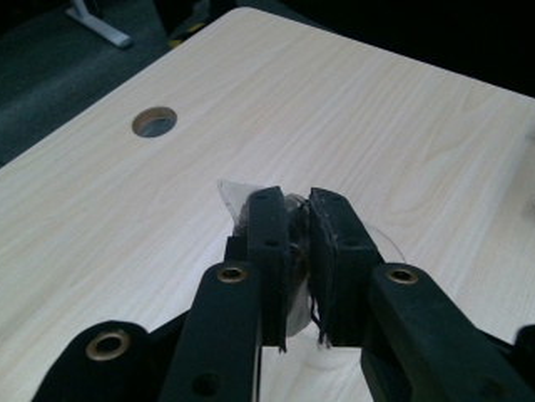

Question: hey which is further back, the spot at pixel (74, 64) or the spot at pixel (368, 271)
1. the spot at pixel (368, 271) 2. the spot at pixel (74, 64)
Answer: 2

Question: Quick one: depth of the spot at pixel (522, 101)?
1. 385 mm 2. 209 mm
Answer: 1

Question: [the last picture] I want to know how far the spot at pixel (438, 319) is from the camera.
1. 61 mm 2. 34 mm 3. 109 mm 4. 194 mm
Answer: 1

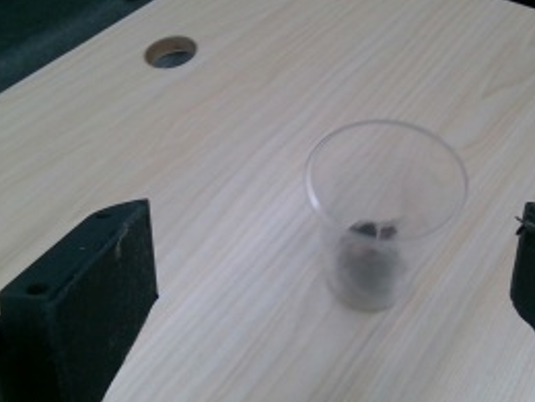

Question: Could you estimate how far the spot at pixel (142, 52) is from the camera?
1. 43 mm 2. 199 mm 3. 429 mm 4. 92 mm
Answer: 3

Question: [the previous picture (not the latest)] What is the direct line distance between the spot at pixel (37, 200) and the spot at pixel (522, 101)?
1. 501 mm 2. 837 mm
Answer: 1

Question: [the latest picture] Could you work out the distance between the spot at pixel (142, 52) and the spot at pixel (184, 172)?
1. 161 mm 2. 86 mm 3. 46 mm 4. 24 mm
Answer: 1

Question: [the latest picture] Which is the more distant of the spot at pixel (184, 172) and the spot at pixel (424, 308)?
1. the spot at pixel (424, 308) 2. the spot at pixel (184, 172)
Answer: 2

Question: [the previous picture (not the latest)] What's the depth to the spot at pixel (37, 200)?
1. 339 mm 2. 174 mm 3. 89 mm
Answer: 1

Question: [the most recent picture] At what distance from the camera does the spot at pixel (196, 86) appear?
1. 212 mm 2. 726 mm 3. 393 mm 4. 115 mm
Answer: 3

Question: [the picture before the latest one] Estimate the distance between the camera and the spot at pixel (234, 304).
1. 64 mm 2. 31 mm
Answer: 1

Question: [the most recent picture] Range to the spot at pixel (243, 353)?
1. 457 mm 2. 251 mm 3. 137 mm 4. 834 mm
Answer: 2

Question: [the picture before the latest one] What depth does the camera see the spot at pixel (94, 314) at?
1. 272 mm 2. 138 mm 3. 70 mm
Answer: 1

